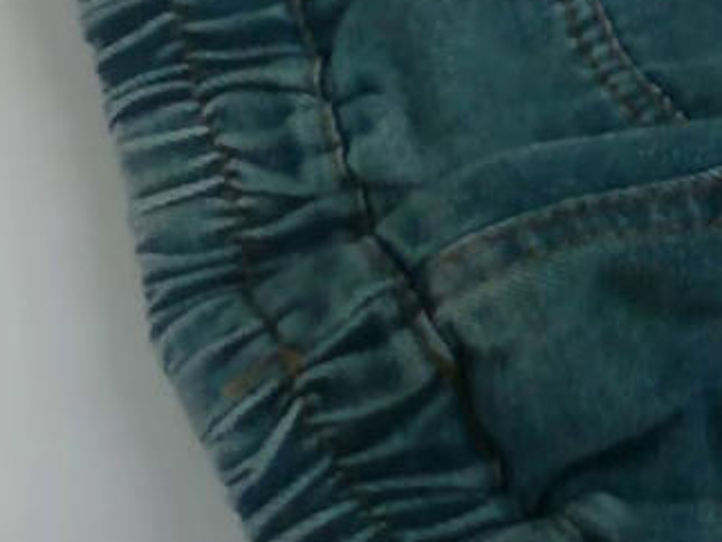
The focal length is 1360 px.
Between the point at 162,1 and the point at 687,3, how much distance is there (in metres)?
0.097

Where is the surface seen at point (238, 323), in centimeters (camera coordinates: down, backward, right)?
(0.9, -23.3, -2.1)

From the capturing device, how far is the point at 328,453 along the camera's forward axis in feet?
0.738

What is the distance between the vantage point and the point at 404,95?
0.808 feet

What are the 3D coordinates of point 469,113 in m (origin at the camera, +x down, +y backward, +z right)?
(-0.028, -0.245, 0.019)

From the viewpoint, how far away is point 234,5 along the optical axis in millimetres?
250

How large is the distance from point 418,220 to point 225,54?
0.047m

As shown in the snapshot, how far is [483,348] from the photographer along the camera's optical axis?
0.229 meters

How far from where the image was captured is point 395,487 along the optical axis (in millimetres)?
223

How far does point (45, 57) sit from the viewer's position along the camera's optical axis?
26.2 cm

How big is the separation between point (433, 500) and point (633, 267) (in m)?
0.052

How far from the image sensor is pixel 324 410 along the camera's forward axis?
227 millimetres

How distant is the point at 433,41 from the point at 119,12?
5.7 cm

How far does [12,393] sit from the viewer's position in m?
0.237

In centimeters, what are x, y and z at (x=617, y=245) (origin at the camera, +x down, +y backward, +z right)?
(-0.4, -23.1, 4.3)

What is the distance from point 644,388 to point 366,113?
6.9 cm

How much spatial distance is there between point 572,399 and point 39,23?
12.5 centimetres

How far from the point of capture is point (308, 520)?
0.221 m
